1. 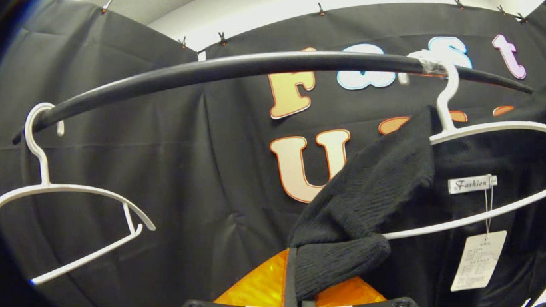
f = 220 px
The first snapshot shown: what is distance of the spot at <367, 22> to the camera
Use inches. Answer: 30in, roughly.
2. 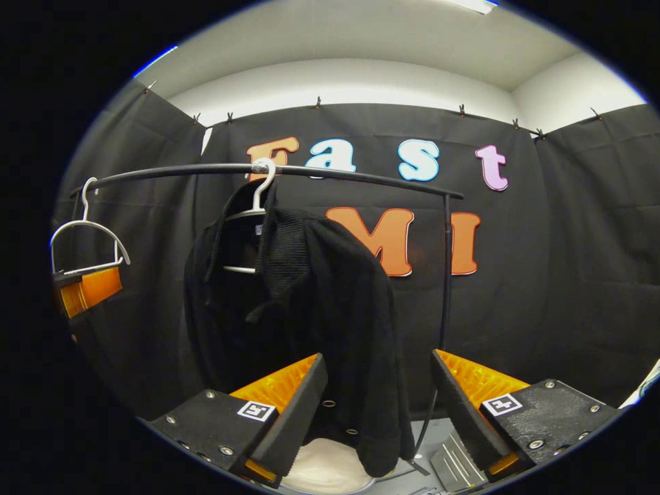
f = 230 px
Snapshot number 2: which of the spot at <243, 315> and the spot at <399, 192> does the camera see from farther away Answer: The spot at <399, 192>, I'd say.
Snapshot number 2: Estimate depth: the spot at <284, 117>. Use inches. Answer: It's roughly 41in from the lens.
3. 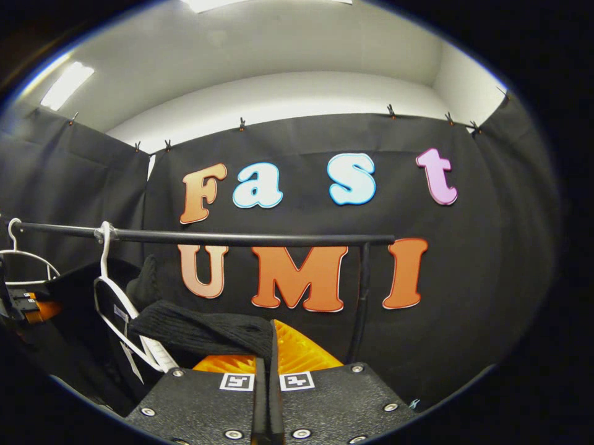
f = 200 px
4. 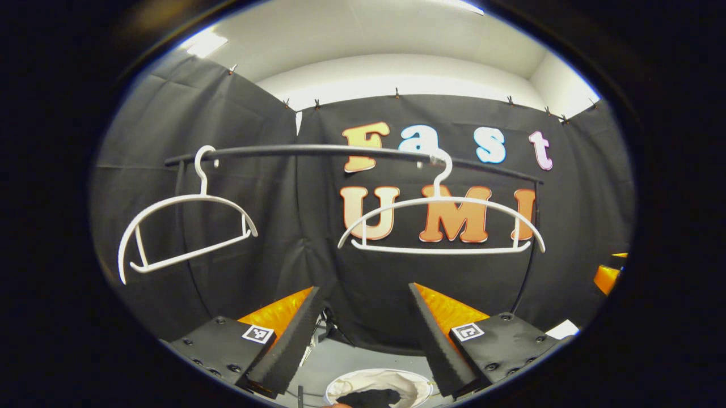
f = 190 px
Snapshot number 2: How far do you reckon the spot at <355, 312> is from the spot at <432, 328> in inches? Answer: Looks like 32in.
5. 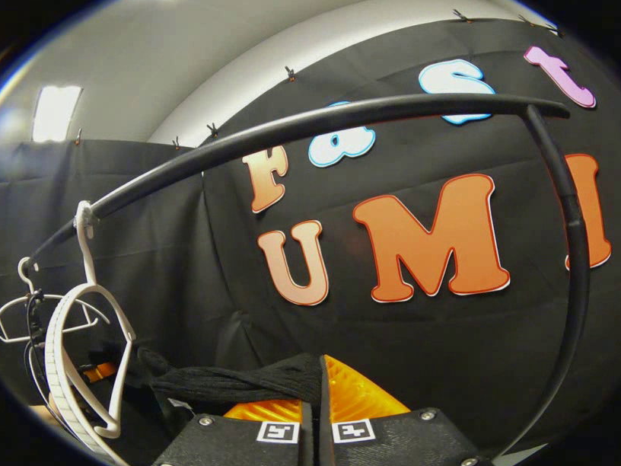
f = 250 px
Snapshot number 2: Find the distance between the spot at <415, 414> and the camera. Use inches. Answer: It's 34in away.
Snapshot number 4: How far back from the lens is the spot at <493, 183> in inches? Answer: Around 28in.
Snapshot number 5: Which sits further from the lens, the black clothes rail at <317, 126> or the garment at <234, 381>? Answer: The black clothes rail, I'd say.
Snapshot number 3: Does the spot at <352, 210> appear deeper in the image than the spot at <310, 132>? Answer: No
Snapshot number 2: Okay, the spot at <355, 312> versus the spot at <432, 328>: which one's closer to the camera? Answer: The spot at <355, 312> is the nearer one.
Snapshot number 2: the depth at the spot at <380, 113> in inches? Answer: I'd estimate 37in.
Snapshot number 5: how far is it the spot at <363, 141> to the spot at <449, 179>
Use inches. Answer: Around 11in, point to point.
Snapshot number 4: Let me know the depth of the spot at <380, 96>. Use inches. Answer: Its depth is about 38in.
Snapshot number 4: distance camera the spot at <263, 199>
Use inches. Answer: Maybe 35in.
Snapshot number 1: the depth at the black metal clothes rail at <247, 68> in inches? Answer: Estimated at 6in.
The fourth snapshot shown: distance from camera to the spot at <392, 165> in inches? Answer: Maybe 36in.
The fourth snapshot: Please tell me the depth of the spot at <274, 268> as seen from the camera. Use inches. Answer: 36in.
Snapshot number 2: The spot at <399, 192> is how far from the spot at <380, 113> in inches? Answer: About 21in.
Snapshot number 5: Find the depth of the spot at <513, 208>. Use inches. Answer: The spot at <513, 208> sits about 16in away.
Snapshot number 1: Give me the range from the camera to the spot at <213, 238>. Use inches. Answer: 35in from the camera.
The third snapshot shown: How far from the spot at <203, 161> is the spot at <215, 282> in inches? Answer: My estimate is 30in.
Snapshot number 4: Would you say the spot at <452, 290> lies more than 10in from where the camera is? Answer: Yes
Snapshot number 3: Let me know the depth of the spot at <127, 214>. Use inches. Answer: That's 35in.
